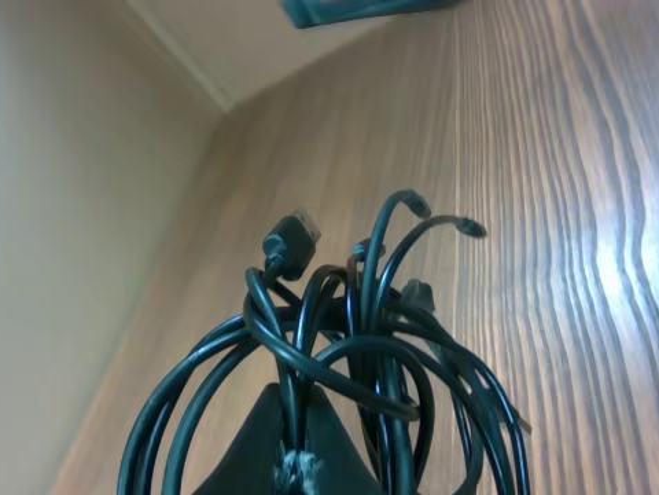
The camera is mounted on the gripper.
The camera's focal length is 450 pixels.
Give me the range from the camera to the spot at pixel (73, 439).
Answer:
Its depth is about 56.6 centimetres.
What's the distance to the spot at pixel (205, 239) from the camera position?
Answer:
I'd estimate 68.3 centimetres.
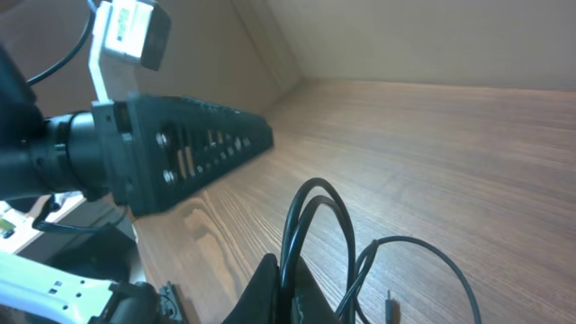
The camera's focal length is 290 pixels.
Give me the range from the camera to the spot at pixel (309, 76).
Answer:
Its depth is about 108.0 centimetres.
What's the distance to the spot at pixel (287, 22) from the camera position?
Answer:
I'd estimate 95.8 centimetres.
